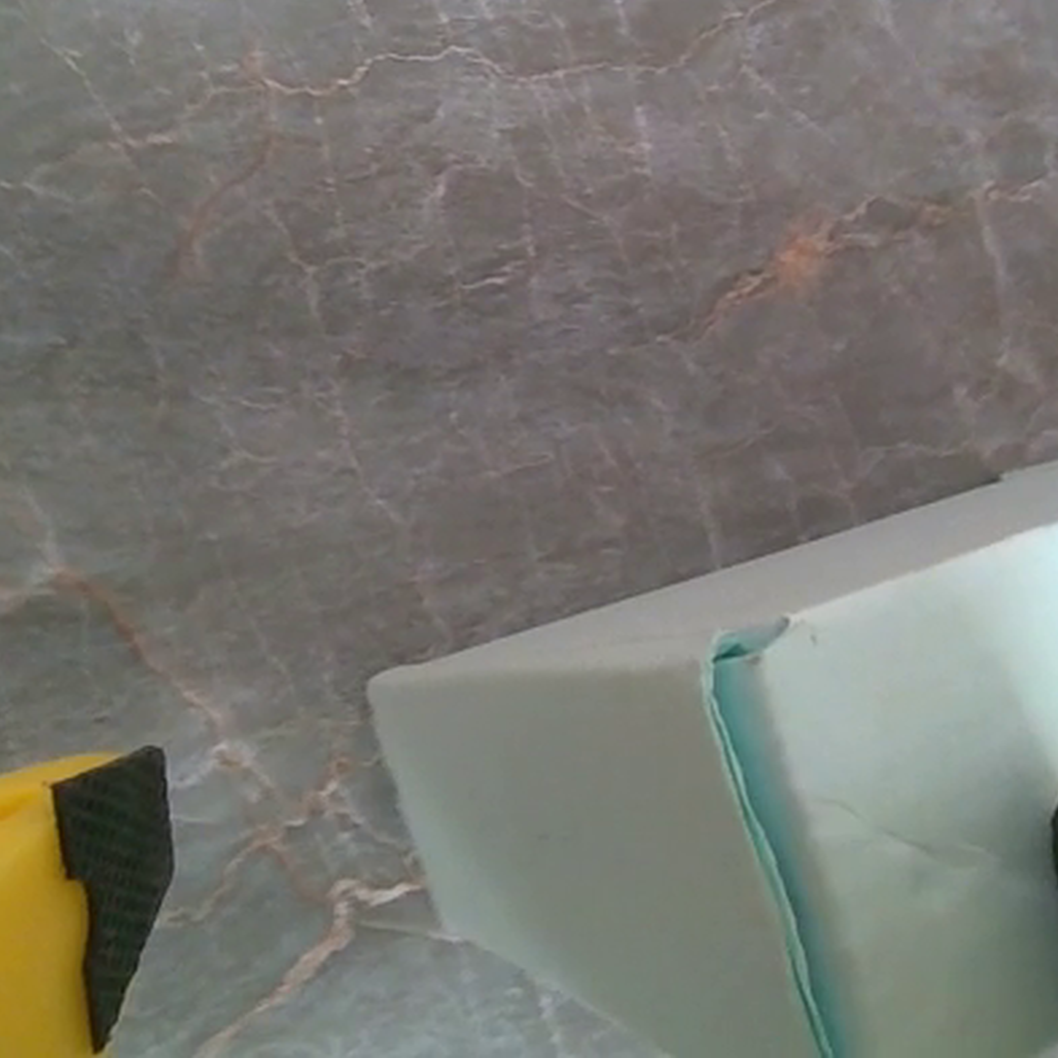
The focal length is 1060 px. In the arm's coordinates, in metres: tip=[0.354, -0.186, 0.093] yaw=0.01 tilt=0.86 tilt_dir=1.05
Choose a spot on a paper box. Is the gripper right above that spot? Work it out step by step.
Paper box: at (741, 803)
Where the gripper would land: (614, 806)
Error right in the image ≈ 0.005 m
Error up in the image ≈ 0.001 m
Image right, in the arm's axes = (cos(yaw), sin(yaw)) = (cos(0.01), sin(0.01)) = (1.000, 0.010)
Image up, in the arm's axes = (-sin(yaw), cos(yaw)) = (-0.010, 1.000)
Move = error right * image right + error up * image up = 0.005 * (1.000, 0.010) + 0.001 * (-0.010, 1.000) = (0.005, 0.001) m
Target = tip + move = (0.354, -0.186) + (0.005, 0.001) = (0.359, -0.185) m
Distance to move = sqrt(0.005^2 + 0.001^2) = 0.005 m
Lined up (within 0.02 m)? 0.005 < 0.02, so yes
